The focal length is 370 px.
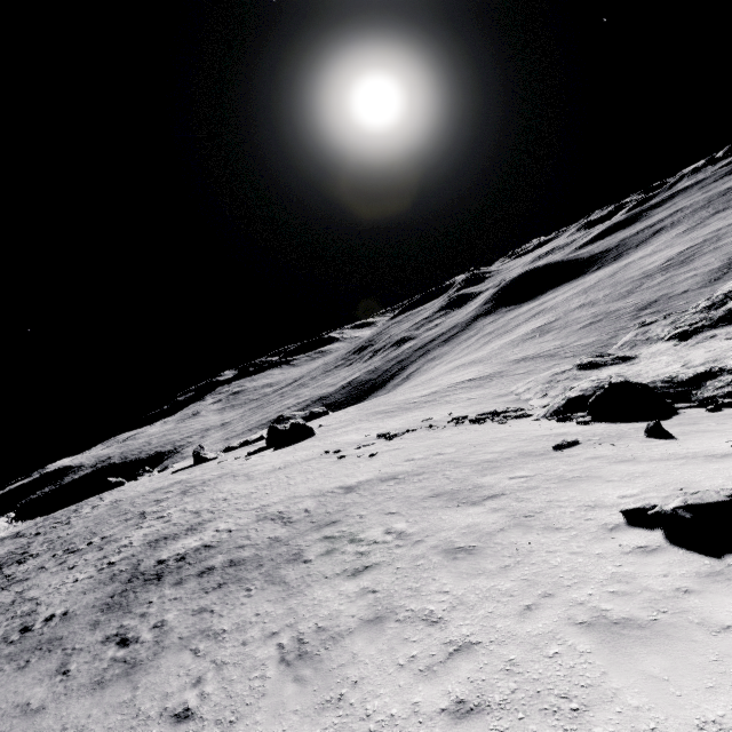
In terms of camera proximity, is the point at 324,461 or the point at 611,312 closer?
the point at 324,461

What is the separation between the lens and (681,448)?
1038cm

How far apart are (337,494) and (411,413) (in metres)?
24.3

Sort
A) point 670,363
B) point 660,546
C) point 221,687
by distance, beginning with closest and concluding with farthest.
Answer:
point 660,546 → point 221,687 → point 670,363

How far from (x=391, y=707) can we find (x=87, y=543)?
29.0m

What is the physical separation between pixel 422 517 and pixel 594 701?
7.48 m

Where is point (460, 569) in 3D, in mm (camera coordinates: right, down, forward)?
(2091, 4498, 8109)

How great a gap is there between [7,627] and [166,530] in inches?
274

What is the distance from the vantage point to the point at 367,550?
10.6m

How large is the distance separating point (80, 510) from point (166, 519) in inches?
1072

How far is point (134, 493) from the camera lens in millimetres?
37594

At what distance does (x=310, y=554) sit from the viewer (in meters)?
11.7

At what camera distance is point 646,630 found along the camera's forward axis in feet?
15.7

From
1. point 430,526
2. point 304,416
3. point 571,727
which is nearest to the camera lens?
point 571,727

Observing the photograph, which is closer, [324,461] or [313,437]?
[324,461]

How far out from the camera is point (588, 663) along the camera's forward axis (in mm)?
4656

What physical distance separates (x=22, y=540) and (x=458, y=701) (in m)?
52.7

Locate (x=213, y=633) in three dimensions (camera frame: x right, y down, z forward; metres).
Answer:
(-3.99, 6.98, 9.56)

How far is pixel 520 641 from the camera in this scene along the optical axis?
5.49 metres

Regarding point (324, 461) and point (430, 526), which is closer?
point (430, 526)

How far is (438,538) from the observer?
9.79 meters

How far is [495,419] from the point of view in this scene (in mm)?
27500

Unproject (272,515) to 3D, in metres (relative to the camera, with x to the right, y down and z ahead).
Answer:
(-4.29, 6.87, 16.84)
